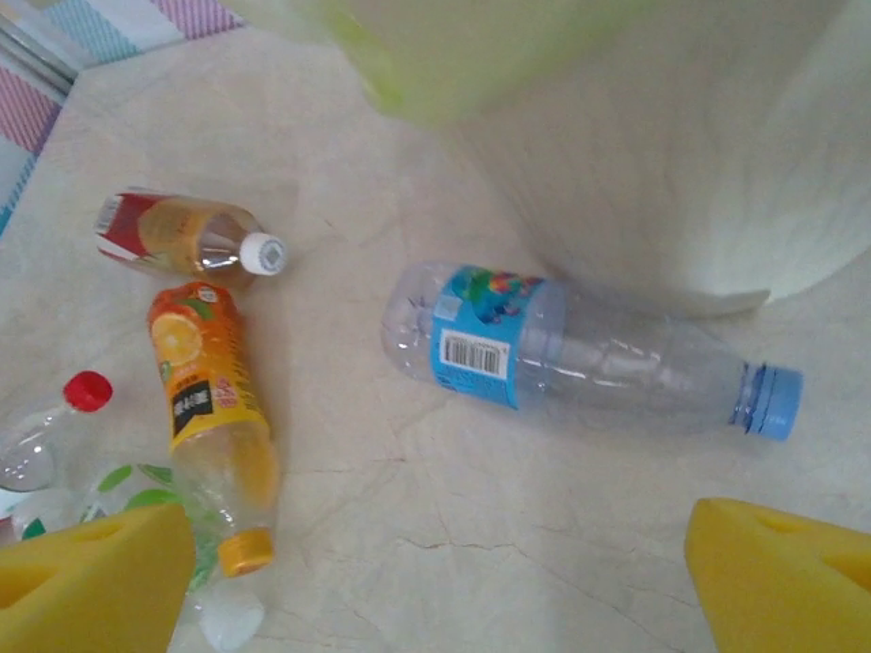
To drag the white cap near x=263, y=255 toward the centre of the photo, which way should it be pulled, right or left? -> Right.
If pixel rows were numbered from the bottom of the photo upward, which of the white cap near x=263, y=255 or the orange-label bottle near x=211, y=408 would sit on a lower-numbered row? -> The orange-label bottle.
